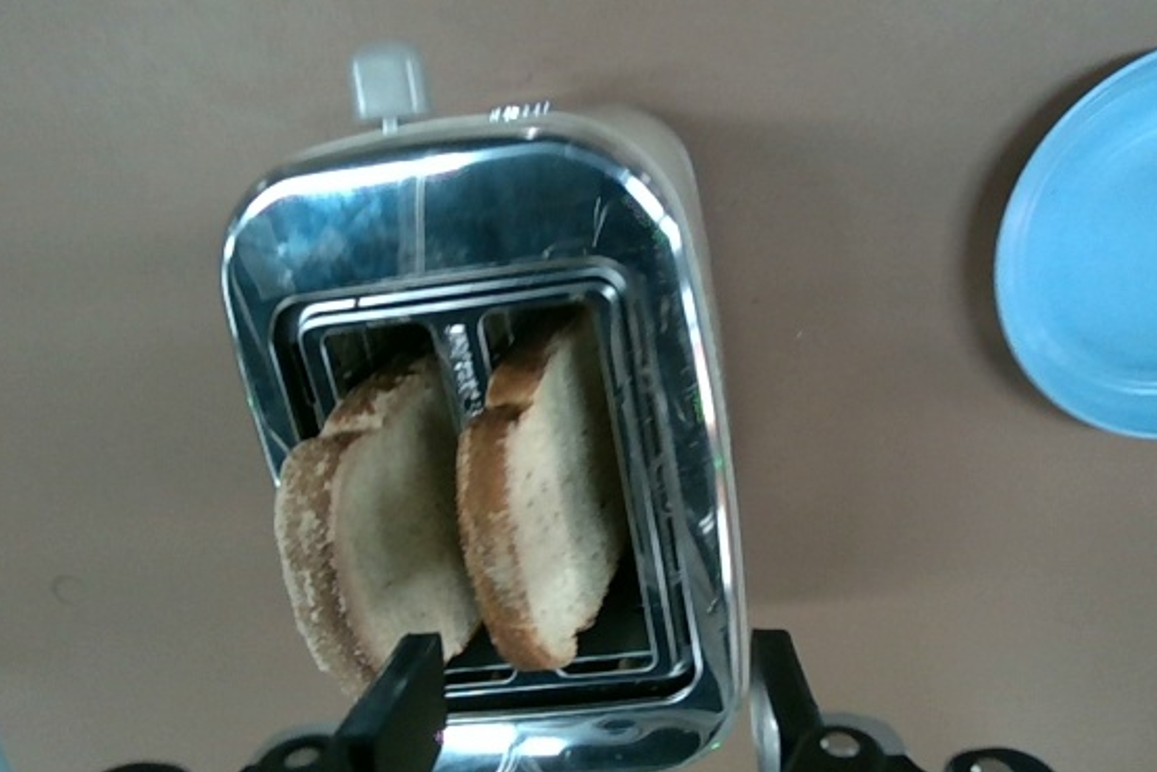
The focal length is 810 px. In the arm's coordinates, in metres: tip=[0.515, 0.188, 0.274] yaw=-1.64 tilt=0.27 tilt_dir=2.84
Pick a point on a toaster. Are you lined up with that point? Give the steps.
Toaster: at (413, 237)
Where the gripper would land: (637, 442)
Error right in the picture ≈ -0.065 m
Error up in the picture ≈ 0.069 m
Picture right, in the arm's axes = (cos(yaw), sin(yaw)) = (cos(-1.64), sin(-1.64)) = (-0.069, -0.998)
Picture up, in the arm's axes = (-sin(yaw), cos(yaw)) = (0.998, -0.069)
Move = error right × picture right + error up × picture up = -0.065 × (-0.069, -0.998) + 0.069 × (0.998, -0.069) = (0.073, 0.060) m
New position = tip + move = (0.515, 0.188) + (0.073, 0.060) = (0.588, 0.248) m
Distance to move = √(0.073² + 0.060²) = 0.094 m
Lined up (within 0.02 m)? 0.094 ≥ 0.02, so no
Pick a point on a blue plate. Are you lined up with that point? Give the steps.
Blue plate: at (1155, 229)
Where the gripper would land: (637, 442)
Error right in the picture ≈ 0.246 m
Error up in the picture ≈ 0.036 m
Picture right, in the arm's axes = (cos(yaw), sin(yaw)) = (cos(-1.64), sin(-1.64)) = (-0.069, -0.998)
Picture up, in the arm's axes = (-sin(yaw), cos(yaw)) = (0.998, -0.069)
Move = error right × picture right + error up × picture up = 0.246 × (-0.069, -0.998) + 0.036 × (0.998, -0.069) = (0.019, -0.248) m
New position = tip + move = (0.515, 0.188) + (0.019, -0.248) = (0.534, -0.060) m
Distance to move = √(0.019² + (-0.248)²) = 0.249 m
Lined up (within 0.02 m)? 0.249 ≥ 0.02, so no
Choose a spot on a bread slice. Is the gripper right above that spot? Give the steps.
Bread slice: at (542, 515)
Where the gripper would land: (637, 442)
Error right in the picture ≈ -0.026 m
Error up in the picture ≈ -0.012 m
Picture right, in the arm's axes = (cos(yaw), sin(yaw)) = (cos(-1.64), sin(-1.64)) = (-0.069, -0.998)
Picture up, in the arm's axes = (-sin(yaw), cos(yaw)) = (0.998, -0.069)
Move = error right × picture right + error up × picture up = -0.026 × (-0.069, -0.998) + (-0.012) × (0.998, -0.069) = (-0.010, 0.027) m
New position = tip + move = (0.515, 0.188) + (-0.010, 0.027) = (0.505, 0.215) m
Distance to move = √((-0.010)² + 0.027²) = 0.029 m
Lined up (within 0.02 m)? 0.029 ≥ 0.02, so no
